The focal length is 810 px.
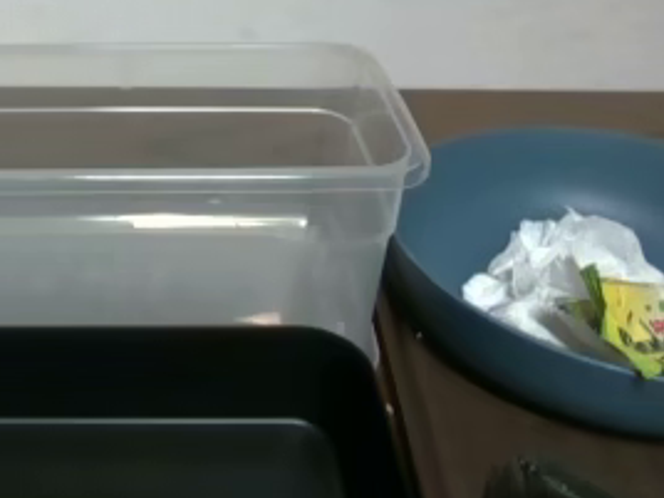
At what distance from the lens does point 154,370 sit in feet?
1.010

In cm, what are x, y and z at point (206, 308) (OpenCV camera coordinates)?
(-5.0, 2.4, 31.8)

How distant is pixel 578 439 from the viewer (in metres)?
0.343

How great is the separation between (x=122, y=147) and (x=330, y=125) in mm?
108

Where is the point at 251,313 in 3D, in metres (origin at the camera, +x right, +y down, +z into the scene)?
(-0.033, 0.026, 0.324)

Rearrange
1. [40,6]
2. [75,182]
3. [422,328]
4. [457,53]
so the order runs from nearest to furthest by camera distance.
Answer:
[75,182], [422,328], [40,6], [457,53]

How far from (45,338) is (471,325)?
16.6 centimetres

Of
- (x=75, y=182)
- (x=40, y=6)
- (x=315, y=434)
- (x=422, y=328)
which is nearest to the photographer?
(x=75, y=182)

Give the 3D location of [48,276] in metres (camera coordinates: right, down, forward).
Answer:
(-0.109, 0.011, 0.297)

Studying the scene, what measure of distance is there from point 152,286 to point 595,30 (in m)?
0.448

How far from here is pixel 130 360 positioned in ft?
0.996

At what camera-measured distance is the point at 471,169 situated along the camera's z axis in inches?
17.95

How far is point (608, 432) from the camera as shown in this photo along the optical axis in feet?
1.143

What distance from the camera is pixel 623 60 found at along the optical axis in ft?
2.118

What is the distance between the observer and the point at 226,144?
1.366 feet

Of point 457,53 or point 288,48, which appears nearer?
point 288,48

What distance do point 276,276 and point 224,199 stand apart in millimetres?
42

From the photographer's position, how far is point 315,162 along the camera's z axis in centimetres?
41.7

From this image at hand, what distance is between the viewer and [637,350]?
1.049 feet

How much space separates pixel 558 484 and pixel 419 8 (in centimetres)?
55.1

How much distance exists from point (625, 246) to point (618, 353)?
129 millimetres

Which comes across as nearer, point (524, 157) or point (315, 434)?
point (315, 434)

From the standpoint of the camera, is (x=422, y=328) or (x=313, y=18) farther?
(x=313, y=18)
